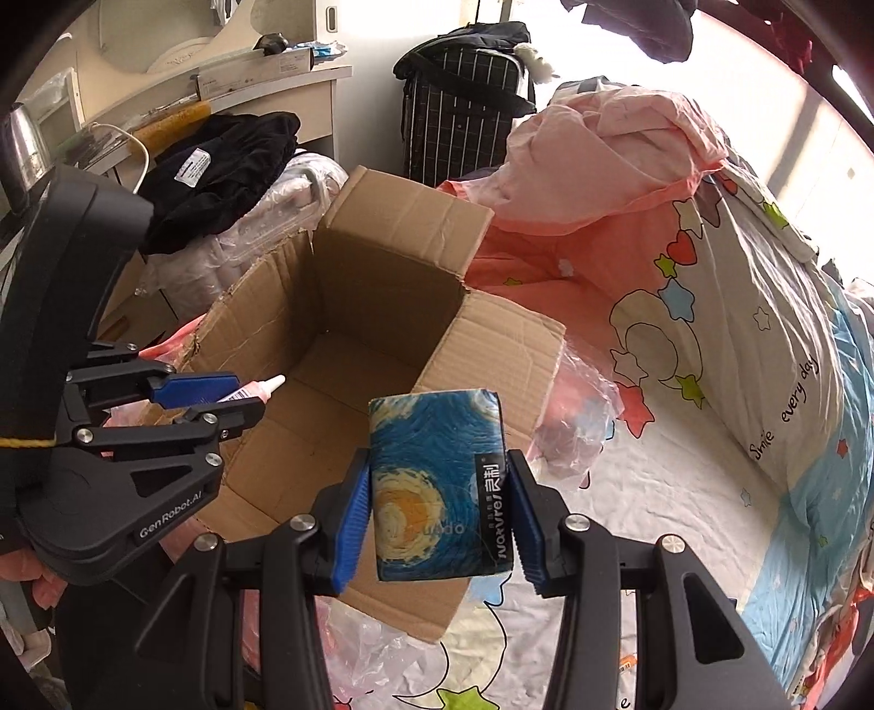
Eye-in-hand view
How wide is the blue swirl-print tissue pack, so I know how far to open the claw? About 4.2 cm.
